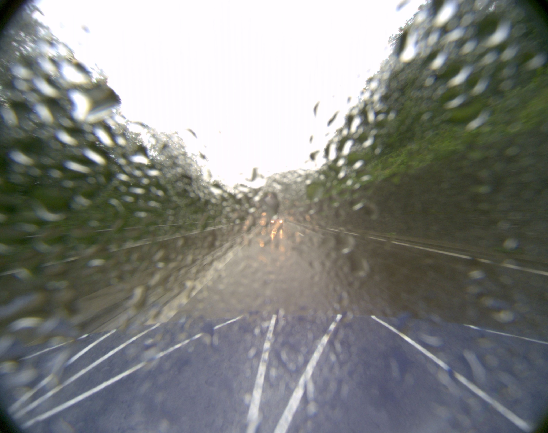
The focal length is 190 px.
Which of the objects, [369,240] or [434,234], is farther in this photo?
[369,240]

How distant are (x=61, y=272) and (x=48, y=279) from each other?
22 cm

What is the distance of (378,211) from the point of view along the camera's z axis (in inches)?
600

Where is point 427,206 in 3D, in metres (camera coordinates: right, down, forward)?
(8.29, -0.68, 10.46)

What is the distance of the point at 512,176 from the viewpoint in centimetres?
697

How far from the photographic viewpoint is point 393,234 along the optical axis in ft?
40.2

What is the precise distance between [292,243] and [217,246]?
152 inches

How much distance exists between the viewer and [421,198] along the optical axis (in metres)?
11.2

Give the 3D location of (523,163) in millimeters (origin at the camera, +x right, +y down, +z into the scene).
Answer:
(8692, -1928, 6731)

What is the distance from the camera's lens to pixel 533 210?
19.9ft

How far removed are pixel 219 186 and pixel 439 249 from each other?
65609 millimetres

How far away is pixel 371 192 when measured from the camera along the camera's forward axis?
17.4 metres

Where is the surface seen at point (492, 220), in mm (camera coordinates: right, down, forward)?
(8042, 74, 7119)

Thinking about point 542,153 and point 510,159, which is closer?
point 542,153

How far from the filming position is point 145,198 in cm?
2633

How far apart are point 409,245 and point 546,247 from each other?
4308 mm

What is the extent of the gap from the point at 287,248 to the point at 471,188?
334 inches

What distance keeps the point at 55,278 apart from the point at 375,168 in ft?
134

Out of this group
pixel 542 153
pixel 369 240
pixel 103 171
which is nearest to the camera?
pixel 542 153

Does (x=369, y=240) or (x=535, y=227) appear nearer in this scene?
(x=535, y=227)

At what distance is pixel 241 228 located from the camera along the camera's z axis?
1934 centimetres

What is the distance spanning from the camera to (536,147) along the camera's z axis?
21.5 feet

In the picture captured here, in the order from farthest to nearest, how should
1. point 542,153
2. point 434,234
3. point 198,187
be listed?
point 198,187, point 434,234, point 542,153
